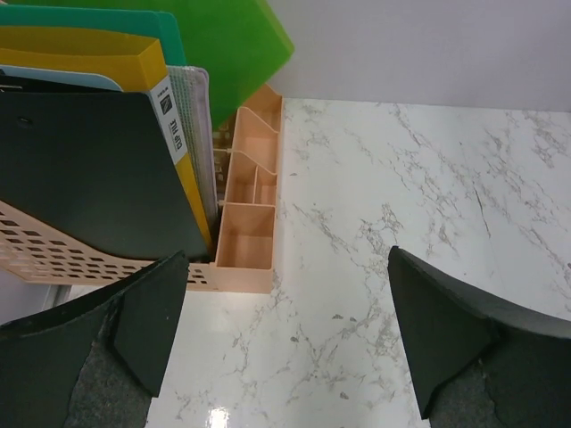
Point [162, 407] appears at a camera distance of 15.3 in.
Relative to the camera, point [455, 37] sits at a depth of 21.0 in.
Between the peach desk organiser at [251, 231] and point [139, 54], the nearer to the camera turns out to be point [139, 54].
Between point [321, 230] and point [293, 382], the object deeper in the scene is point [321, 230].
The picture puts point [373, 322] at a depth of 17.7 in.
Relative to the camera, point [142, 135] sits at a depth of 8.4 in.
